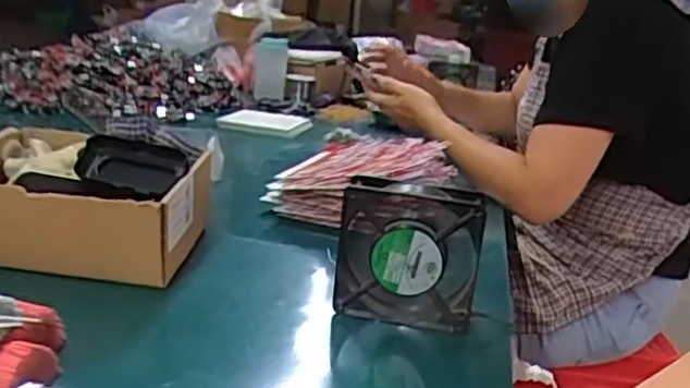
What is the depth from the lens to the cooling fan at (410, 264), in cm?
60.6
